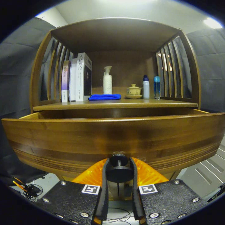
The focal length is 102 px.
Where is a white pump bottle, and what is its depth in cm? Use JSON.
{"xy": [108, 82], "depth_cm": 47.0}
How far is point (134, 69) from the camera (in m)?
0.558
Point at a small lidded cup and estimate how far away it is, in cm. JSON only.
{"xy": [133, 91], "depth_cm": 47.4}
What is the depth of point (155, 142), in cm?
15.2
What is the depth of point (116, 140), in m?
0.150
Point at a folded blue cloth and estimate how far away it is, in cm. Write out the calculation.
Pixel: (104, 97)
Endpoints: (89, 97), (120, 96)
Size in pixels = sqrt((120 - 89)^2 + (97 - 96)^2) = 31 px
Real size ≈ 14.3 cm
Depth = focal length * real size / size in pixels = 102 * 14.3 / 31 = 47.1 cm
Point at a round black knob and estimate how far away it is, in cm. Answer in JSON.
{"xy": [119, 173], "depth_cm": 11.3}
